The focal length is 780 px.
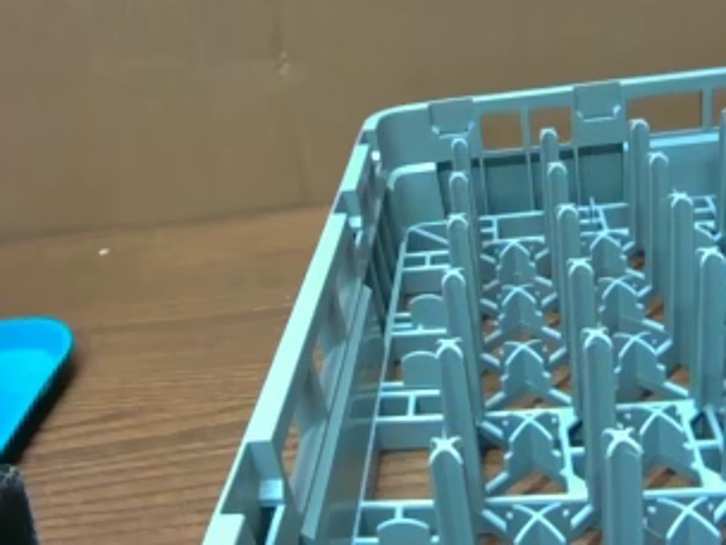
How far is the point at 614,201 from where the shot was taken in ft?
1.669

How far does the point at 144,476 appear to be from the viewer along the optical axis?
1.291 ft

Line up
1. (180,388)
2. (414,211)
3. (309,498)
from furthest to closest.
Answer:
(414,211) > (180,388) > (309,498)

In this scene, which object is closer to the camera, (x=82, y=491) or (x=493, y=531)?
(x=493, y=531)

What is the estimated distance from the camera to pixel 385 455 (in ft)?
1.235

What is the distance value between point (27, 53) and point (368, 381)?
1.356ft

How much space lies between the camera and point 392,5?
0.555 m

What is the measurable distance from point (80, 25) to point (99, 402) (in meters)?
0.301

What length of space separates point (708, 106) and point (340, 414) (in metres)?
0.331

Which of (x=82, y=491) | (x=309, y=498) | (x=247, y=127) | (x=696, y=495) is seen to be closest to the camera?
(x=309, y=498)

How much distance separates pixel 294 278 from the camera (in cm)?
54.5

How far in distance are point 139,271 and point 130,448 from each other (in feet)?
0.687

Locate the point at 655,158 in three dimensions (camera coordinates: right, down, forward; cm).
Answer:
(16.9, -6.5, 43.6)

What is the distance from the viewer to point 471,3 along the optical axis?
0.547 m

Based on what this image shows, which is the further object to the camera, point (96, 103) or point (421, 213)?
point (96, 103)

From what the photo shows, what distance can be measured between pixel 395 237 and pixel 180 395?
0.534 feet

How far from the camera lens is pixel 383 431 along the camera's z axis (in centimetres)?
37.7

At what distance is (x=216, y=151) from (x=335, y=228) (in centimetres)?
31.9

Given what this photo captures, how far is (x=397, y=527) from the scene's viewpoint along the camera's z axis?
0.300 meters

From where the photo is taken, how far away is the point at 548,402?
15.13 inches

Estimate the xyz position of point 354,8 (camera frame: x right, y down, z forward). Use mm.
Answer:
(-6, -194, 559)

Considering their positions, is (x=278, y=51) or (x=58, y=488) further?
(x=278, y=51)

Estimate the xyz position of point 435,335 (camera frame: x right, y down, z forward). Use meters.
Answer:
(0.041, 0.035, 0.435)
